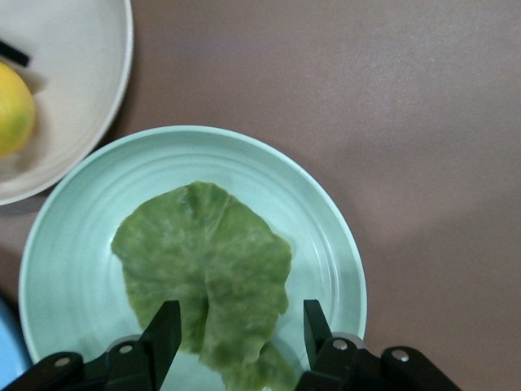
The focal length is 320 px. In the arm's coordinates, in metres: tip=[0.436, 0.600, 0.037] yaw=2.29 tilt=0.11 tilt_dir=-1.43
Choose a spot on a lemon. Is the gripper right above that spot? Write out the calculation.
Lemon: pixel (17, 102)
Where the gripper would land: (243, 306)
Offset right in the picture ≈ -0.119 m
Offset up in the picture ≈ 0.111 m
Picture right, in the arm's axes = (cos(yaw), sin(yaw)) = (cos(2.29), sin(2.29)) = (-0.659, 0.752)
Picture up, in the arm's axes = (-sin(yaw), cos(yaw)) = (-0.752, -0.659)
Move = offset right * picture right + offset up * picture up = -0.119 * (-0.659, 0.752) + 0.111 * (-0.752, -0.659) = (-0.005, -0.163) m
New position = tip + move = (0.436, 0.600) + (-0.005, -0.163) = (0.431, 0.437) m
Distance to move = sqrt((-0.005)^2 + (-0.163)^2) = 0.163 m
Lined up (within 0.02 m)? 0.163 >= 0.02, so no
